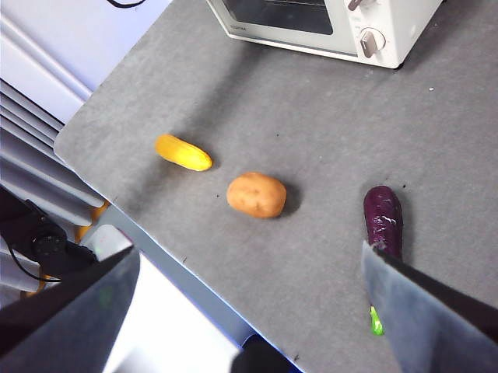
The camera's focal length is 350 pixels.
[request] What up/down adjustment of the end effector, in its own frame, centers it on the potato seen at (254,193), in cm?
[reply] 11.0 centimetres down
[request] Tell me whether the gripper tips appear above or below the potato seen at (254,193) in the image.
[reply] below
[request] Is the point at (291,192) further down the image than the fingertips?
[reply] no
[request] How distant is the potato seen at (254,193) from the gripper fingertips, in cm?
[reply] ~34.0 centimetres
